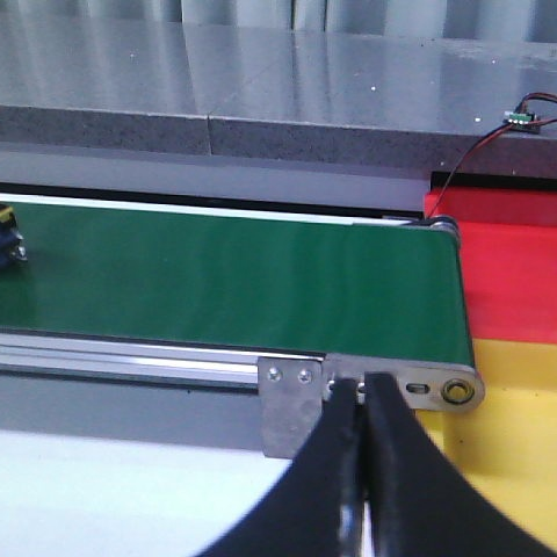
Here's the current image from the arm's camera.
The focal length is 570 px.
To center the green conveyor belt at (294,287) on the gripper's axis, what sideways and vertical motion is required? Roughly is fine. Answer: 4 cm left, then 6 cm down
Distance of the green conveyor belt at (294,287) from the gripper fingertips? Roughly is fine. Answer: roughly 23 cm
